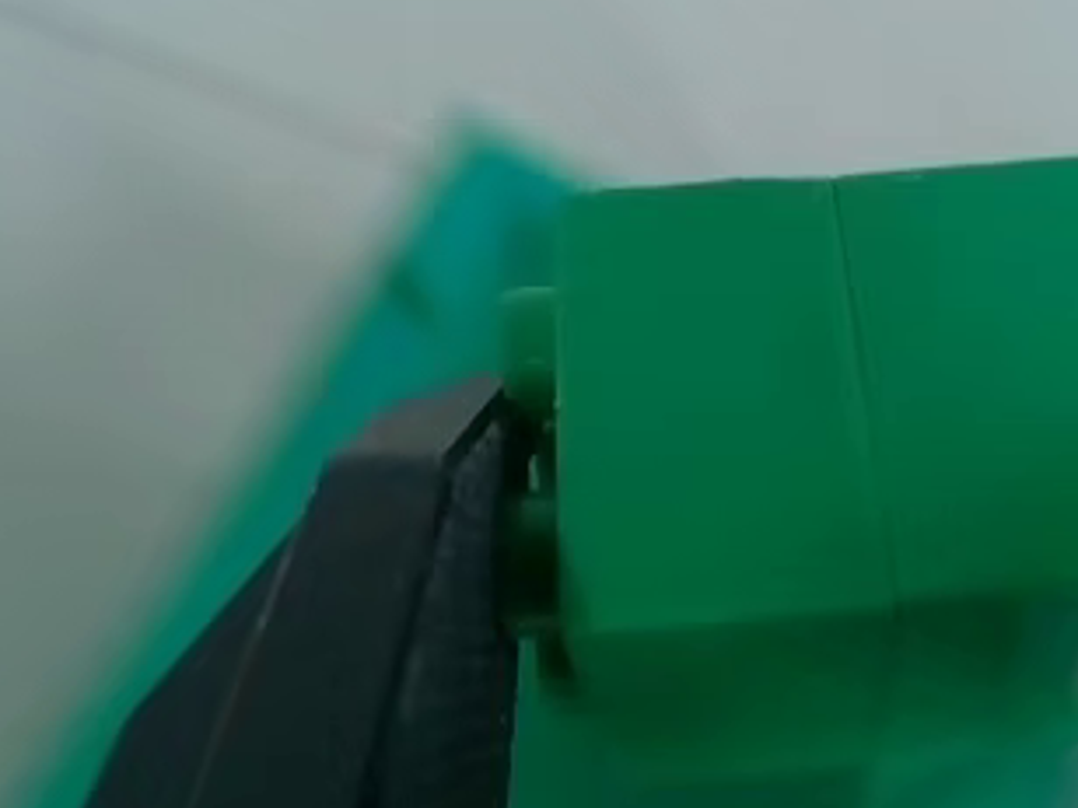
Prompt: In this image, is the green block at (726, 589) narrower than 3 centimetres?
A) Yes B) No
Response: A)

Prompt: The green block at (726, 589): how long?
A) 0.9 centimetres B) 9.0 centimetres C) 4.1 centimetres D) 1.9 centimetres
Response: C)

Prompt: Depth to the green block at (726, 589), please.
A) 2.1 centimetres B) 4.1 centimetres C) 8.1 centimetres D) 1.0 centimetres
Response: C)

